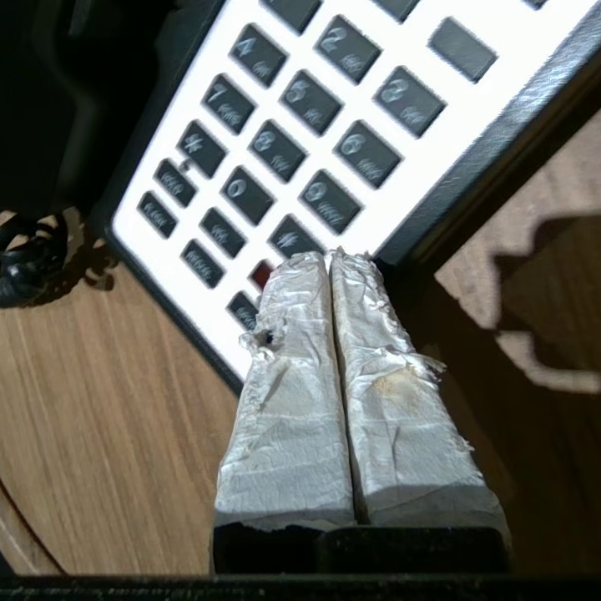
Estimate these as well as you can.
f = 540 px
**Question:** How long is the grey keypad located at x=372, y=159, as best you can tell, in mm? A rough figure will do.
**Answer:** 14 millimeters

**Question:** If I'm looking through this camera, how far away is the grey keypad located at x=372, y=159, in mm? A rough figure will do.
**Answer:** 128 millimeters

